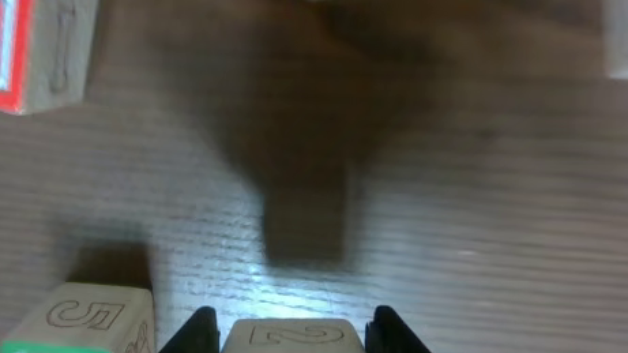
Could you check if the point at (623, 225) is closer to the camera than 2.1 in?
No
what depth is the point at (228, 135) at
4.8 in
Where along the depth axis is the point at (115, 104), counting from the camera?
4.7 in
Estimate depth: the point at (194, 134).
4.8 in
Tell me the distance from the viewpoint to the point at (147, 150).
4.9 in
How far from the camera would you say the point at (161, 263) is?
5.2 in
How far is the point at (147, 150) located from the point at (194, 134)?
0.6 in
